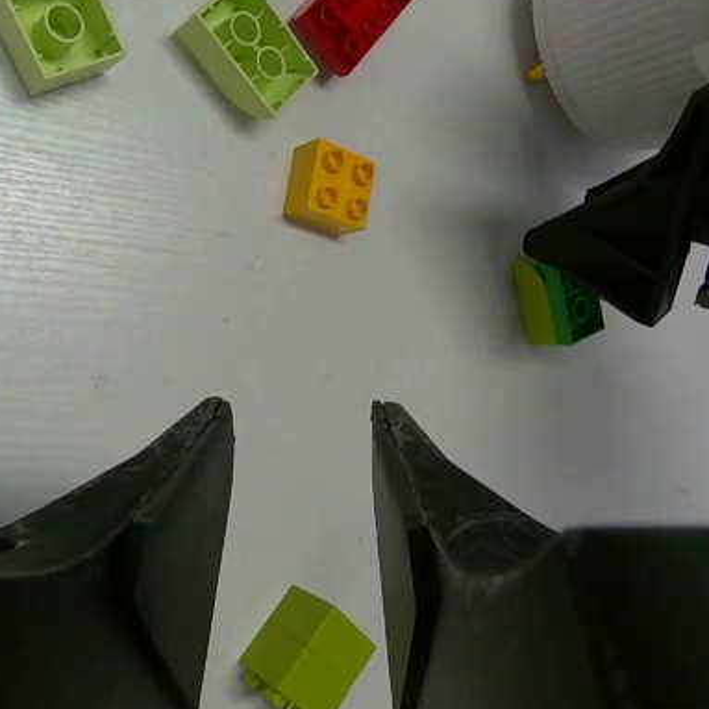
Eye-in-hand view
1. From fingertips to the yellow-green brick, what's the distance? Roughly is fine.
That's about 7 in.
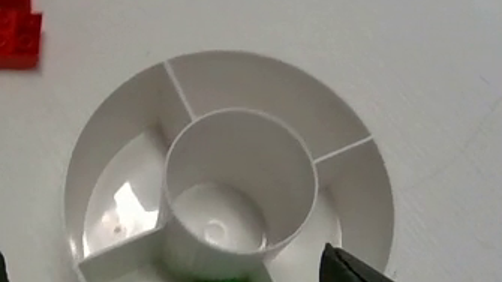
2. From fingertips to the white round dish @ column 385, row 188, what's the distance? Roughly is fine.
That's about 6 in.
